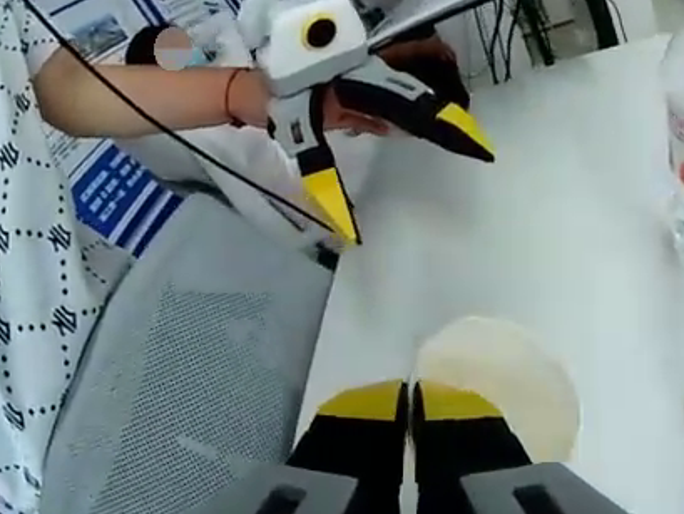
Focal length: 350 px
Estimate depth: the spot at (310,277).

About 13.6in.

Need depth of the spot at (681,337) from the camera.

About 4.8in.

distance from the spot at (617,123) to the spot at (163,399)?

About 18.2in.

Report the depth value at the spot at (427,56).

About 50.0in.

Which has the larger depth value, the spot at (522,121) or the spot at (315,193)?

The spot at (522,121).

How far into the scene is the spot at (617,123), counting from the camera?

About 9.3in.

From the camera, how far is the spot at (163,399)?

About 9.4in.

